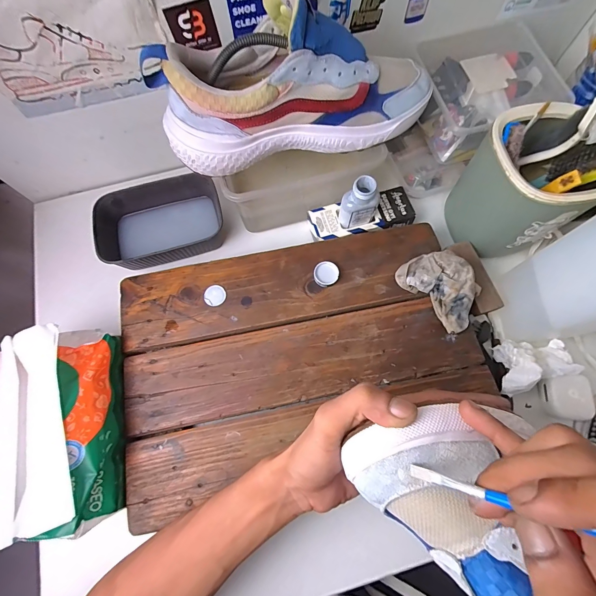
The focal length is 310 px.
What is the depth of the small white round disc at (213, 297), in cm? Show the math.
Edge pixels: (203, 295), (226, 295)
Physical span: about 2.9 cm
Span in the image = 226 - 203 = 23 px
Depth = focal length * physical span / span in the image = 310 * 2.9 / 23 = 39.1 cm
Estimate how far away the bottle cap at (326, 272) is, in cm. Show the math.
Edge pixels: (313, 274), (339, 274)
Physical span: about 3.3 cm
Span in the image = 339 - 313 = 26 px
Depth = focal length * physical span / span in the image = 310 * 3.3 / 26 = 39.3 cm
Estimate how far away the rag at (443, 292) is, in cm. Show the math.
Edge pixels: (401, 265), (466, 328)
Physical span: about 10.7 cm
Span in the image = sqrt((466 - 401)^2 + (328 - 265)^2) = 91 px
Depth = focal length * physical span / span in the image = 310 * 10.7 / 91 = 36.5 cm
